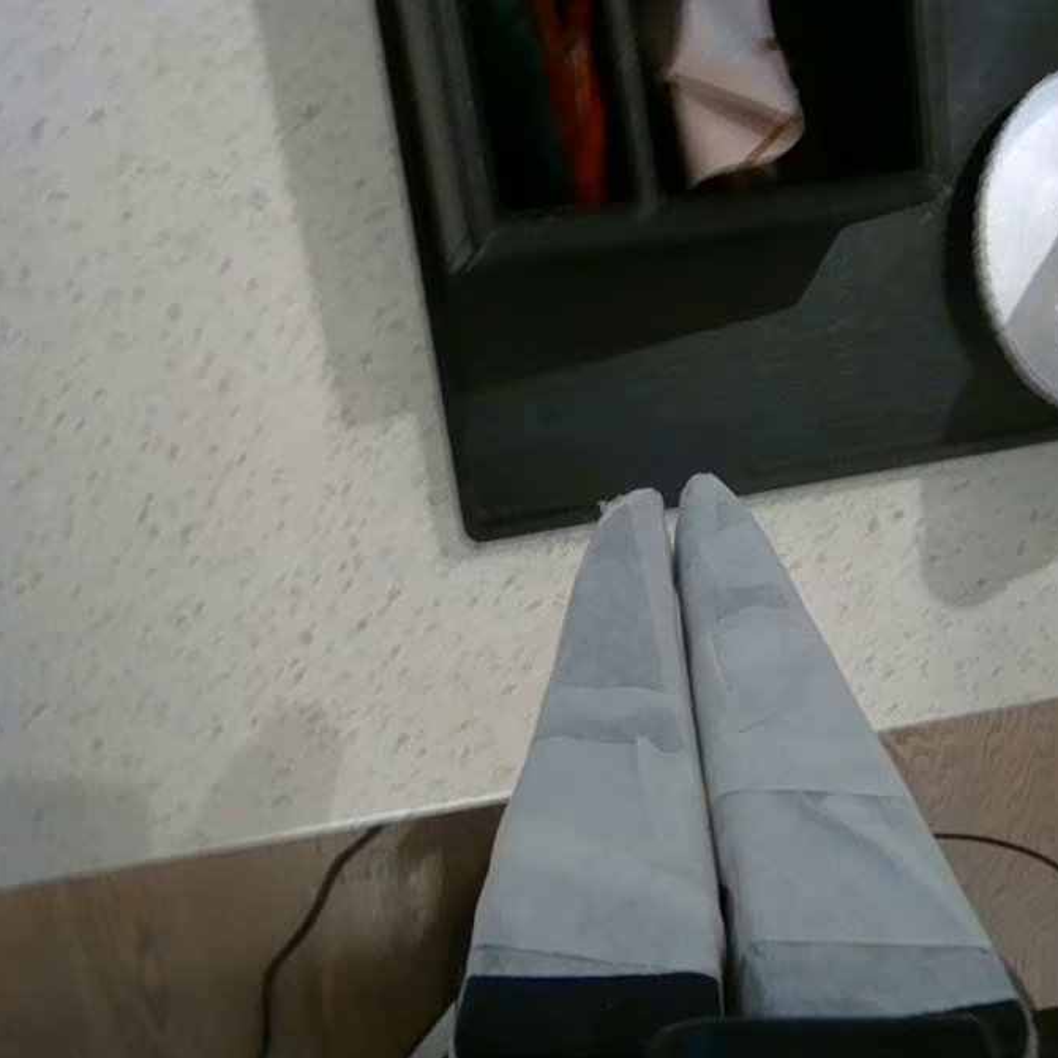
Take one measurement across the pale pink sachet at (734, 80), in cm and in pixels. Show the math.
Physical span ≈ 2.6 cm
Endpoints: (673, 96), (786, 68)
Apparent span = √((786 - 673)² + (96 - 68)²) = 116 px
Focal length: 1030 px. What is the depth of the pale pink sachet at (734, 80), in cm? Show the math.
Depth = focal length × physical span / apparent span = 1030 × 2.6 / 116 = 23.1 cm
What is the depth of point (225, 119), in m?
0.271
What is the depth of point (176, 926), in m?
1.066
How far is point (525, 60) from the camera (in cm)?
19.5
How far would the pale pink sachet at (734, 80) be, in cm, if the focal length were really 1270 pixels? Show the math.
Depth = focal length × physical span / apparent span = 1270 × 2.6 / 116 = 28.5 cm
